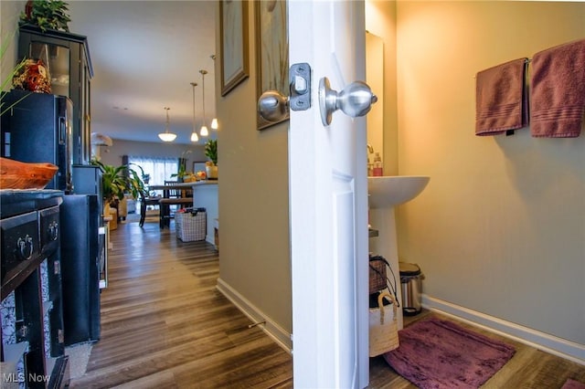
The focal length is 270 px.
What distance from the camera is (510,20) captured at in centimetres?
146

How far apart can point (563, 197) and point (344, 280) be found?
1.42 meters

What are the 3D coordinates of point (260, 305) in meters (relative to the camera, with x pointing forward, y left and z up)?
(1.61, 0.19, -0.66)

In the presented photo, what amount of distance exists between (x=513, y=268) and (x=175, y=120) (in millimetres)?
7226

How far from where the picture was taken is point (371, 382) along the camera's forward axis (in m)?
1.15

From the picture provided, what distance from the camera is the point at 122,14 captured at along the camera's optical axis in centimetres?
269

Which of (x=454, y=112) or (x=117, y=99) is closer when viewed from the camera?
(x=454, y=112)

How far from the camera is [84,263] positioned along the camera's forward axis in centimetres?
138

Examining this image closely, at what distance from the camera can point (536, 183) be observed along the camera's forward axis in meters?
1.39

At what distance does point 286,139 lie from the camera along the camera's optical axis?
4.39 ft

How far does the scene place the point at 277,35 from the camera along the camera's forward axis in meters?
1.37

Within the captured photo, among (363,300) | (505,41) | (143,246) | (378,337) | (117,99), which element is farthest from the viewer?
(117,99)

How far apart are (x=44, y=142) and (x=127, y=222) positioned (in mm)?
5770

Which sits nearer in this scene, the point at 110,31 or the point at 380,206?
the point at 380,206

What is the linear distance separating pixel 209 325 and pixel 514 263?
1.74m

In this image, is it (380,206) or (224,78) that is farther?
(224,78)

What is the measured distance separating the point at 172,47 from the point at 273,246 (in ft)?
10.3

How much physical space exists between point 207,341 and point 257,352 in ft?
0.95

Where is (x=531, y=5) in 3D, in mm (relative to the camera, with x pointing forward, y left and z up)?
(1381, -1211, 961)

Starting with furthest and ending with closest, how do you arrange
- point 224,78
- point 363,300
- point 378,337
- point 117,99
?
point 117,99
point 224,78
point 378,337
point 363,300

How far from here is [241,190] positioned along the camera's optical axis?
181cm

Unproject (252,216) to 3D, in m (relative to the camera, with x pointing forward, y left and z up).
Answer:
(1.68, 0.25, -0.14)

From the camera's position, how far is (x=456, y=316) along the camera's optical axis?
1684 mm
